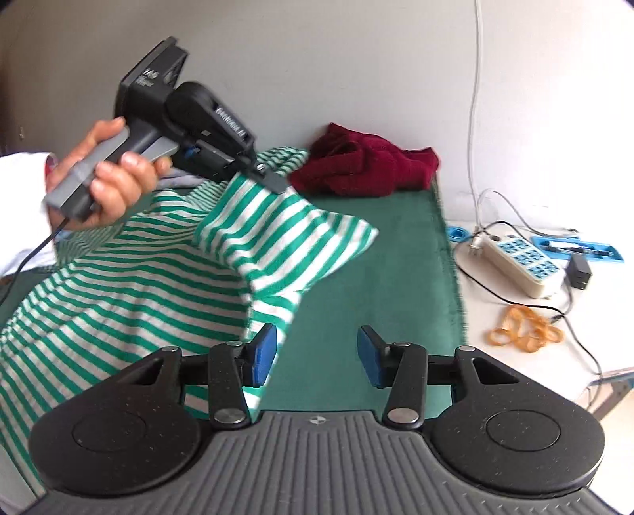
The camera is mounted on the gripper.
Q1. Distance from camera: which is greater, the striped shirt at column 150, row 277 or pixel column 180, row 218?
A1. Pixel column 180, row 218.

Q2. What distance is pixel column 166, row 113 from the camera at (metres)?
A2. 0.196 m.

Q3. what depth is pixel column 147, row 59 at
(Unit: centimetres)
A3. 16.8 cm.

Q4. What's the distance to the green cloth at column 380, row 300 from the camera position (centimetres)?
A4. 25.4 cm.

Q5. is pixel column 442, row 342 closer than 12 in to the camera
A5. Yes.

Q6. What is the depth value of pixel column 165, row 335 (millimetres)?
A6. 223 mm.

